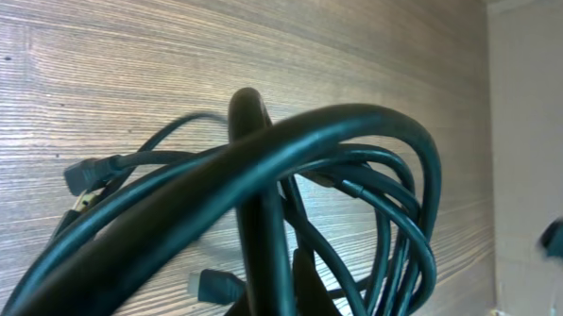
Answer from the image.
(1) Which object has the greater depth, point (411, 36) or point (479, 132)?
a) point (411, 36) b) point (479, 132)
Solution: b) point (479, 132)
(2) the camera and point (372, 81) more than 0.3m apart?
a) No b) Yes
Solution: b) Yes
(3) distance camera point (263, 219)
a) 0.093m b) 0.041m c) 0.141m d) 0.062m
Solution: d) 0.062m
(4) Estimate the camera's range to point (556, 249).
a) 0.349m b) 0.583m c) 0.125m d) 0.208m
Solution: c) 0.125m
(5) How far off is point (485, 130) from whoever took this picture?
a) 2.913m b) 0.749m c) 1.477m
Solution: b) 0.749m
(6) Taking 0.45m as the threshold, is point (461, 208) beyond it from the camera?
a) No b) Yes
Solution: b) Yes
